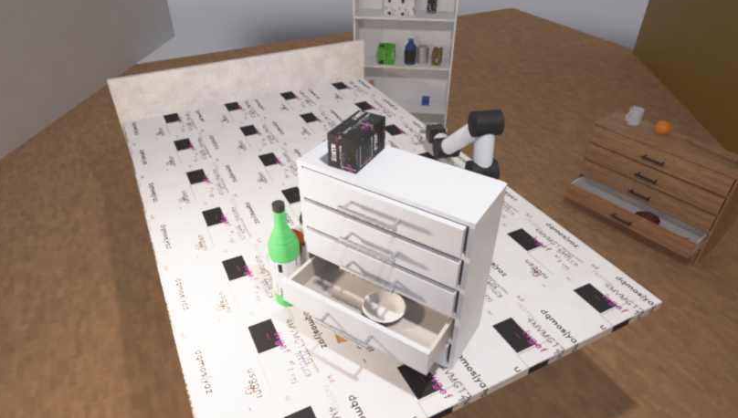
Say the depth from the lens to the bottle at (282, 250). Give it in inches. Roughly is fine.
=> I'd say 46 inches.
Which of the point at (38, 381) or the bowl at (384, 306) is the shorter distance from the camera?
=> The bowl at (384, 306) sits closer.
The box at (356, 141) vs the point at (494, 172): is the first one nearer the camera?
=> Yes.
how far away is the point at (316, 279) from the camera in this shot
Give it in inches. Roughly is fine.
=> Estimated at 48 inches.
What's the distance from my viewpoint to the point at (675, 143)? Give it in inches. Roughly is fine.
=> Its depth is about 99 inches.
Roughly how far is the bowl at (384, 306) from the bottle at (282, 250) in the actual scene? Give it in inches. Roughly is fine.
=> Around 11 inches.
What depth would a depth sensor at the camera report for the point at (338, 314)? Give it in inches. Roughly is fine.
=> Somewhere near 42 inches.
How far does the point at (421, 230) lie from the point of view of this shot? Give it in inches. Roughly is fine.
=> About 37 inches.
